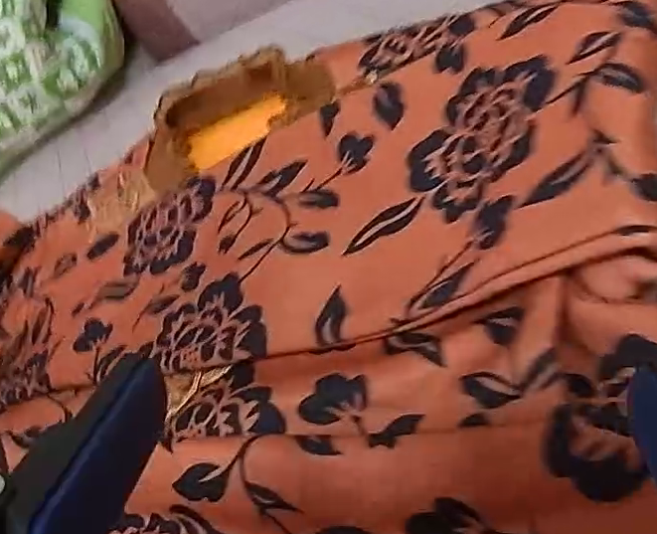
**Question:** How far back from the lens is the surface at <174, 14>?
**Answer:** 0.621 m

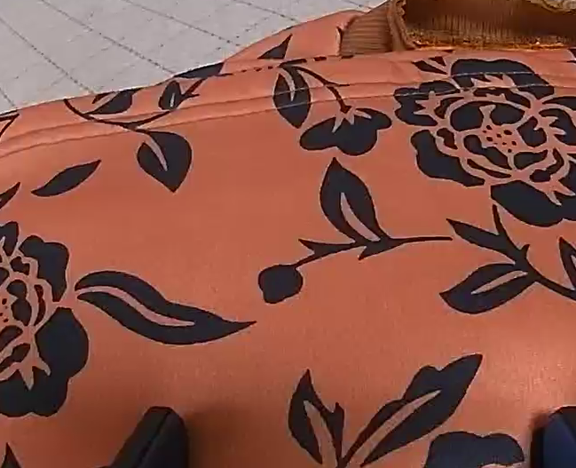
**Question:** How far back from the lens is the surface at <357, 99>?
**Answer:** 0.180 m

